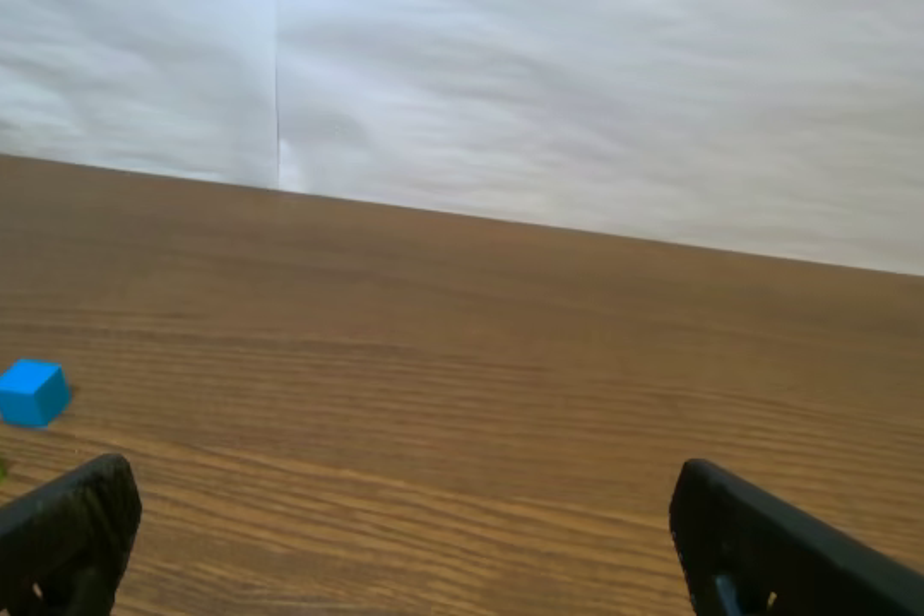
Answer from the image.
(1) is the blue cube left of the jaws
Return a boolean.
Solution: True
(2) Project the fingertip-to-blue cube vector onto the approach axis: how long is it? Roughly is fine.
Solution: ~0.18m
